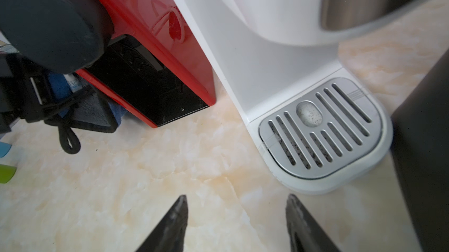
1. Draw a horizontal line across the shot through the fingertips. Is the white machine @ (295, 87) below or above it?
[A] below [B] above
B
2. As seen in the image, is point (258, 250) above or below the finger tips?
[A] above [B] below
B
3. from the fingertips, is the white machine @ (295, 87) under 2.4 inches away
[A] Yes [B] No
B
